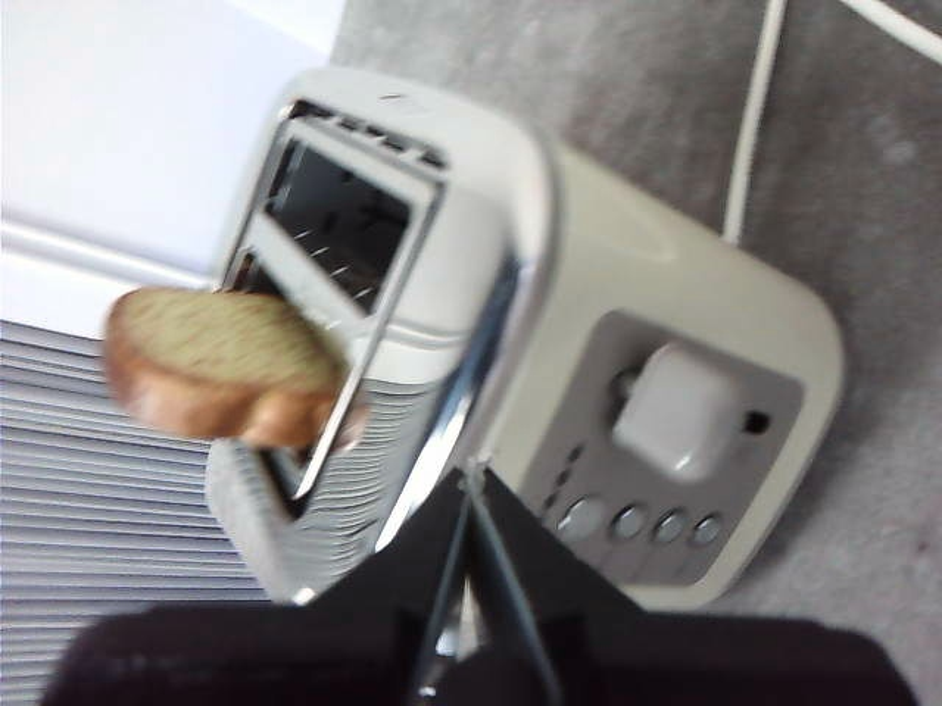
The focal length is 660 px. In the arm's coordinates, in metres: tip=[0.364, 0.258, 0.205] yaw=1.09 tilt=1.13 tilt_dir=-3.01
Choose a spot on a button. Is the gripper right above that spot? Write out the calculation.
Button: pixel (677, 414)
Where the gripper would land: (876, 572)
Offset right in the image ≈ 0.014 m (measured parallel to the ground, though from here the point appears left of the landing spot)
Offset up in the image ≈ 0.022 m
Image right, in the arm's axes = (cos(yaw), sin(yaw)) = (cos(1.09), sin(1.09)) = (0.462, 0.887)
Image up, in the arm's axes = (-sin(yaw), cos(yaw)) = (-0.887, 0.462)
Move = offset right * image right + offset up * image up = 0.014 * (0.462, 0.887) + 0.022 * (-0.887, 0.462) = (-0.013, 0.023) m
New position = tip + move = (0.364, 0.258) + (-0.013, 0.023) = (0.351, 0.281) m
Length of the move = sqrt((-0.013)^2 + 0.023^2) = 0.026 m
Lined up (within 0.02 m)? 0.026 >= 0.02, so no
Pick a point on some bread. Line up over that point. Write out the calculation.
Bread: pixel (222, 362)
Where the gripper would land: (876, 572)
Offset right in the image ≈ -0.108 m
Offset up in the image ≈ 0.058 m
Image right, in the arm's axes = (cos(yaw), sin(yaw)) = (cos(1.09), sin(1.09)) = (0.462, 0.887)
Image up, in the arm's axes = (-sin(yaw), cos(yaw)) = (-0.887, 0.462)
Move = offset right * image right + offset up * image up = -0.108 * (0.462, 0.887) + 0.058 * (-0.887, 0.462) = (-0.101, -0.069) m
New position = tip + move = (0.364, 0.258) + (-0.101, -0.069) = (0.263, 0.189) m
Length of the move = sqrt((-0.101)^2 + (-0.069)^2) = 0.122 m
Lined up to begin with (within 0.02 m)? 0.122 >= 0.02, so no
